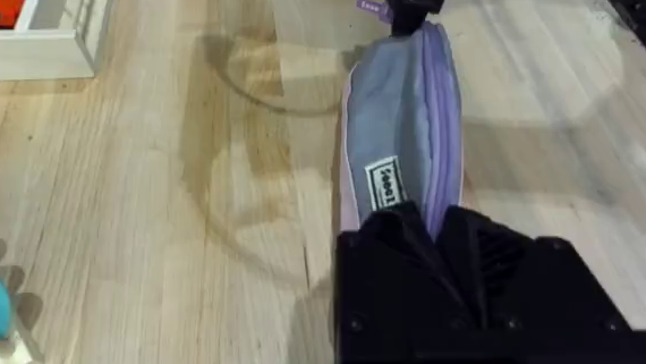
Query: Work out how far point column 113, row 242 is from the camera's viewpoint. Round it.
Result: about 11 inches
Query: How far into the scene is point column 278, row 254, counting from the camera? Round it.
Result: about 11 inches
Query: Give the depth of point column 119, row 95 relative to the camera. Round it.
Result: about 13 inches
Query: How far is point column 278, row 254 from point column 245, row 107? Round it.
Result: about 5 inches
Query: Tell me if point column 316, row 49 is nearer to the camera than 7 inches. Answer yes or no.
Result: no
